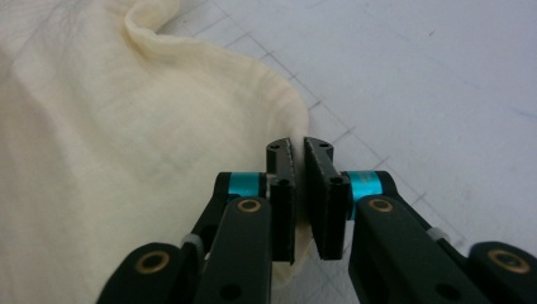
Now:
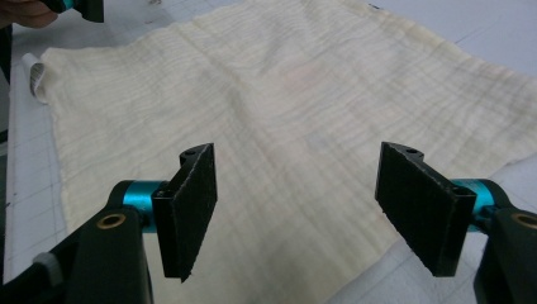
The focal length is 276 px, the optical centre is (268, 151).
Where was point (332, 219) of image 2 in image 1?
[174, 221]
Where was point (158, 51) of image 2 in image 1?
out of view
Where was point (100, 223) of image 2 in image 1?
on the gripper
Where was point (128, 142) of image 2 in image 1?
out of view
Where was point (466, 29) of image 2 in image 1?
out of view
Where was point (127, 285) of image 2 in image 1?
on the gripper
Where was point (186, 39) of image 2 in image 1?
out of view
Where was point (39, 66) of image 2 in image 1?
out of view
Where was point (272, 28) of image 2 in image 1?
out of view
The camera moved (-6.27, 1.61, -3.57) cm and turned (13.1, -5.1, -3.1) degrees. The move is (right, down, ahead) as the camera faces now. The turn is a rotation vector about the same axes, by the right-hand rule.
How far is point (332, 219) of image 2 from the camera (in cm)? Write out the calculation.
Match in image 1: (174, 221)
Lens distortion: small
With the camera's turn undone = (174, 221) rotated by (-13.1, 5.1, 3.1) degrees = (188, 285)
Disparity in x = 188 - 332 = -144 px
Pixels from centre = 188 - 268 = -80 px
Depth = (focal length * move right - pixels from centre * move ahead) / disparity = (276 * (-6.27) - (-80) * (-3.57)) / (-144) = (-1730.52 - 285.6) / (-144) = -2016.12 / (-144) = 14.0 cm
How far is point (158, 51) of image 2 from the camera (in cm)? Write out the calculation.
Match in image 1: out of view, so can't triangulate
Depth by eye: about 26.5 cm
